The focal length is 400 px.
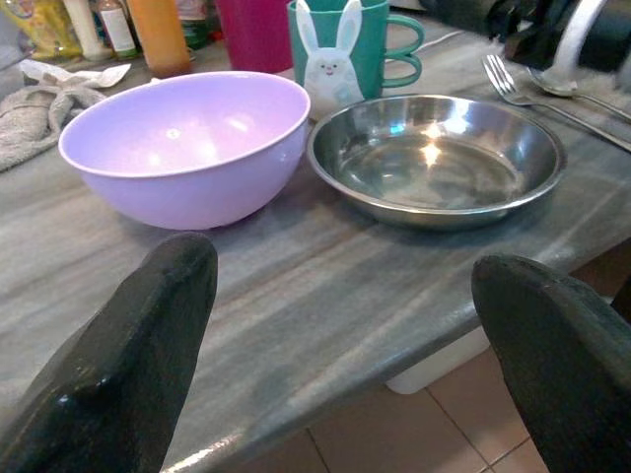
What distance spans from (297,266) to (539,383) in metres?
0.15

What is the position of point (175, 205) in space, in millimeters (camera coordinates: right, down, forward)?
(-74, -15, 203)

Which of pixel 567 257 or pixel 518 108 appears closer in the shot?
pixel 567 257

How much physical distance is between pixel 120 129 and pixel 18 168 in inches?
5.61

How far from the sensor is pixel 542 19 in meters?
0.25

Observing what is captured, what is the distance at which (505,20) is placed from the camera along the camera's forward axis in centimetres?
26.9

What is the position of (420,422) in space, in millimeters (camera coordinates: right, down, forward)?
(213, 399, 844)

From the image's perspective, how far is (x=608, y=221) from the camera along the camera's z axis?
0.23 meters

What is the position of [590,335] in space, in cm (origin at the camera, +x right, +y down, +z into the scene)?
(4.3, 1.6, 6.3)

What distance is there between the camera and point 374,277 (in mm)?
209

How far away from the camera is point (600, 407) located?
59 millimetres

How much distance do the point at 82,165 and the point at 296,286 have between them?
13.2 centimetres

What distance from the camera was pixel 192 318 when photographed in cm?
8.3

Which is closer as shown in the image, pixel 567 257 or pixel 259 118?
pixel 567 257

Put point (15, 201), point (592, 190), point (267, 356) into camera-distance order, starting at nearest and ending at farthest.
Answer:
point (267, 356), point (592, 190), point (15, 201)

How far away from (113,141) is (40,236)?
0.08m

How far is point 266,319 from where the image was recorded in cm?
19.3

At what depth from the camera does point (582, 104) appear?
34.1cm

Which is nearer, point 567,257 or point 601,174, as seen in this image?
point 567,257

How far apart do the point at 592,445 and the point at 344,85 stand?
0.953 feet

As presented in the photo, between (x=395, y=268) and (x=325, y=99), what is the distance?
0.17 m

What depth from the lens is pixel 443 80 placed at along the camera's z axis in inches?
16.21

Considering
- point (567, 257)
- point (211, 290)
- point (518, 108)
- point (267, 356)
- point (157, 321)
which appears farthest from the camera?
point (518, 108)
